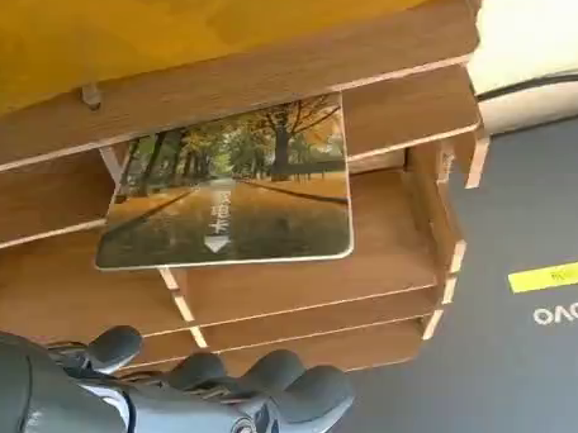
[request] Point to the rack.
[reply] 170,100
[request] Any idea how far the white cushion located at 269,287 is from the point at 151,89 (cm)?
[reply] Not in the image
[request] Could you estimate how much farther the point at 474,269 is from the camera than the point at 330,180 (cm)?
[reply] Approx. 24.7 cm
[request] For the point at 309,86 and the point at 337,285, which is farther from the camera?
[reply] The point at 337,285
